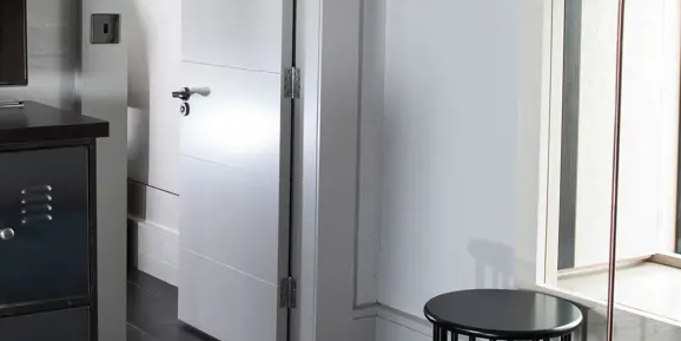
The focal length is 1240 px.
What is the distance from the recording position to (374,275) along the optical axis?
459 centimetres

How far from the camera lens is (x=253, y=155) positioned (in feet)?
15.0

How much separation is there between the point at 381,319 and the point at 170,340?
2.93 ft

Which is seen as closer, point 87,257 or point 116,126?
point 87,257

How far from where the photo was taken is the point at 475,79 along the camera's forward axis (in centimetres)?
408

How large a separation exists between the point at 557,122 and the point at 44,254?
1.62m

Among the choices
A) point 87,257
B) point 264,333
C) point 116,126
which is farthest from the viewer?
point 264,333

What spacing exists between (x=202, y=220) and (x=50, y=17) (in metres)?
1.38

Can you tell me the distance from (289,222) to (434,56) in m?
0.81

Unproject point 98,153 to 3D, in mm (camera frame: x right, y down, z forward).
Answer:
(-765, -51, 3879)

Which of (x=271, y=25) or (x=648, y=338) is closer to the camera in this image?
(x=648, y=338)

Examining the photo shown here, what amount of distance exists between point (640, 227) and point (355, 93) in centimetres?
110

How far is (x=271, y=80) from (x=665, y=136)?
1.39 metres

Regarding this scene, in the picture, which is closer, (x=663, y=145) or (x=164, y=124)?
(x=663, y=145)

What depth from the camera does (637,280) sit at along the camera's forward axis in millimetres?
3841

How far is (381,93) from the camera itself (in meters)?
4.52

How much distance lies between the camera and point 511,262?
3994 mm

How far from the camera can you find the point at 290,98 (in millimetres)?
4429

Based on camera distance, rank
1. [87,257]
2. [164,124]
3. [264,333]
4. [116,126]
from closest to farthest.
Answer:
[87,257]
[116,126]
[264,333]
[164,124]

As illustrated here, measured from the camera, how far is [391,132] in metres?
4.48

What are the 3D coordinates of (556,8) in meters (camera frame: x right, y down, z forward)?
(0.65, -0.49, 3.79)

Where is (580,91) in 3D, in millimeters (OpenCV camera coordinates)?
(734, -245, 3857)

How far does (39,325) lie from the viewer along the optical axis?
3223 millimetres
